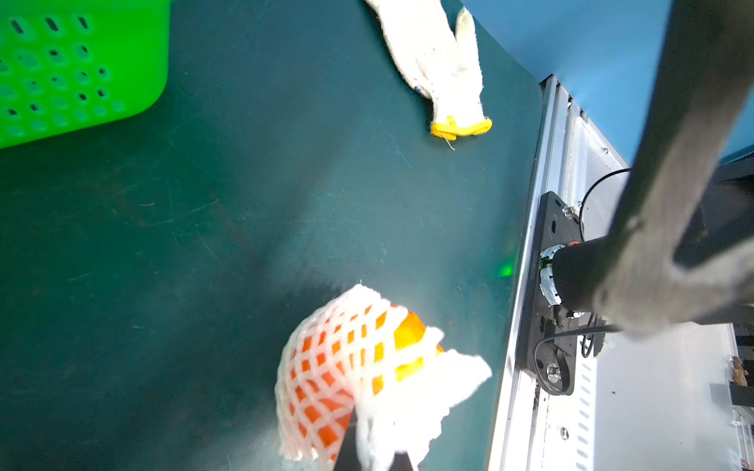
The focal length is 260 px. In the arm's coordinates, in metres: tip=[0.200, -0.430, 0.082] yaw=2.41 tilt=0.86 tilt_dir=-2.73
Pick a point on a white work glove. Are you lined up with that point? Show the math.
White work glove: at (436, 57)
Going straight down, the gripper lands at: (372, 400)
Offset right in the image ≈ 0.089 m
Offset up in the image ≈ 0.253 m
Image right, in the arm's axes = (cos(yaw), sin(yaw)) = (cos(2.41), sin(2.41)) = (-0.744, 0.668)
Image up, in the arm's axes = (-sin(yaw), cos(yaw)) = (-0.668, -0.744)
Move = offset right × image right + offset up × image up = 0.089 × (-0.744, 0.668) + 0.253 × (-0.668, -0.744) = (-0.235, -0.129) m
New position = tip + move = (0.200, -0.430) + (-0.235, -0.129) = (-0.035, -0.559) m
Length of the move = √((-0.235)² + (-0.129)²) = 0.268 m
Lined up (within 0.02 m)? 0.268 ≥ 0.02, so no
